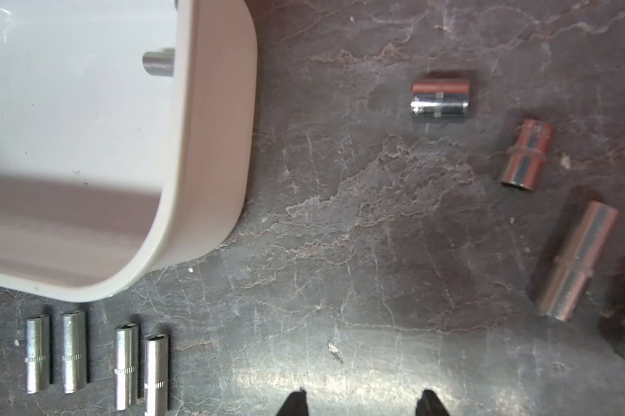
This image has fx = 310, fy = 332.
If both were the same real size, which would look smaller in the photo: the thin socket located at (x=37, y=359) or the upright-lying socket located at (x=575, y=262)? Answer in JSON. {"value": "the thin socket"}
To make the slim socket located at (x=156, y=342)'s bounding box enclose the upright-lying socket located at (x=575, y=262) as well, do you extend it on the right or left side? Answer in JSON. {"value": "right"}
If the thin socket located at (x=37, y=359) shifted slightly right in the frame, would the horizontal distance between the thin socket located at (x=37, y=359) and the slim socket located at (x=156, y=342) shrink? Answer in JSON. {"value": "yes"}
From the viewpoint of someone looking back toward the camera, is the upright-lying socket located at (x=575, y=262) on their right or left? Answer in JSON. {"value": "left"}
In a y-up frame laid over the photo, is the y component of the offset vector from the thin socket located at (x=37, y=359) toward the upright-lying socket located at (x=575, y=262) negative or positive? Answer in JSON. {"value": "positive"}
